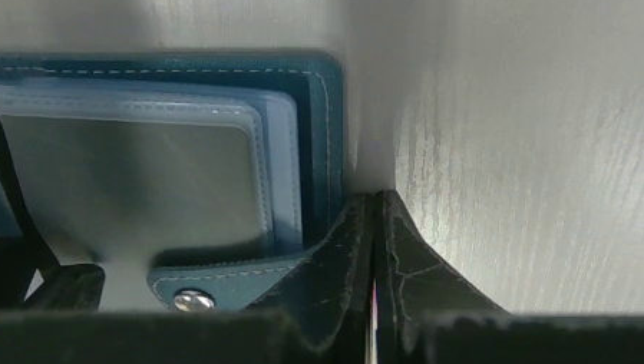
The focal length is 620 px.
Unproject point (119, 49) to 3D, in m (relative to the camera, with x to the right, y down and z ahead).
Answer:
(-0.039, -0.026, 0.123)

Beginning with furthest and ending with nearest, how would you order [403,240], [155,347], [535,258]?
1. [535,258]
2. [403,240]
3. [155,347]

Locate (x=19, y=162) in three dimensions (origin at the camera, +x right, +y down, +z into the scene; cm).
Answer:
(-6.2, -0.4, 13.3)

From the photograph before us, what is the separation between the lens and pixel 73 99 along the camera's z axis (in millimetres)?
123

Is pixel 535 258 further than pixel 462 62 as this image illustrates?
Yes

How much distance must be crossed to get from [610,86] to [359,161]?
5.7 cm

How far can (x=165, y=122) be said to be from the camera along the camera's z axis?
12.4cm

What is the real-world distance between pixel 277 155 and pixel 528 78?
2.15 inches

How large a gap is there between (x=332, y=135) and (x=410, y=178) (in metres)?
0.02

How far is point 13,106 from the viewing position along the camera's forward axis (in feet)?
0.41

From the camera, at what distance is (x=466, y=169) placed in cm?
14.3

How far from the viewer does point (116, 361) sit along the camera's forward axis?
0.114 ft

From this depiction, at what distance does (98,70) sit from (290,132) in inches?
1.54

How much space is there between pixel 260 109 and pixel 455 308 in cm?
5.9

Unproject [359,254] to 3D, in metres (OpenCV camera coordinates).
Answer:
(0.006, 0.012, 0.104)

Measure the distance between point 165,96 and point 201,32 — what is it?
0.01m

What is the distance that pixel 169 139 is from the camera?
0.415ft

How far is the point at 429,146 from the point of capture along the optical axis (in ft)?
0.45

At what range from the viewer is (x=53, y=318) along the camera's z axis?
3.7 cm

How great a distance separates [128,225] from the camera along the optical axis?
0.465ft

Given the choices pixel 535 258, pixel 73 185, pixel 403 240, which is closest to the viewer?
pixel 403 240

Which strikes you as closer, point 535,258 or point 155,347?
point 155,347
